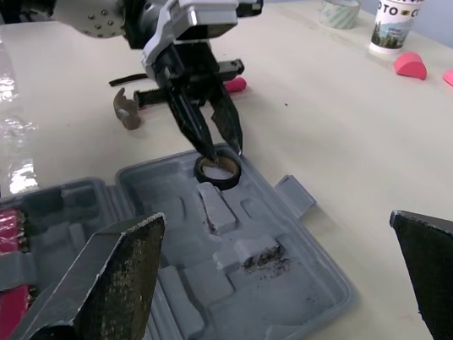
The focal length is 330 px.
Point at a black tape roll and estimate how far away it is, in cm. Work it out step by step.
Location: (217, 180)
Edges: (196, 161), (239, 177)
Apparent size = sqrt((239 - 196)^2 + (177 - 161)^2) = 46 px
Actual size ≈ 4.3 cm
Distance = focal length * actual size / apparent size = 330 * 4.3 / 46 = 30.8 cm
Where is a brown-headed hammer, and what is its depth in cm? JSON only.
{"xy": [126, 108], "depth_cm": 38.3}
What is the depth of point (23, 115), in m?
0.391
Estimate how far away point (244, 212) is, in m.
0.277
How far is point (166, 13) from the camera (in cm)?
24.8
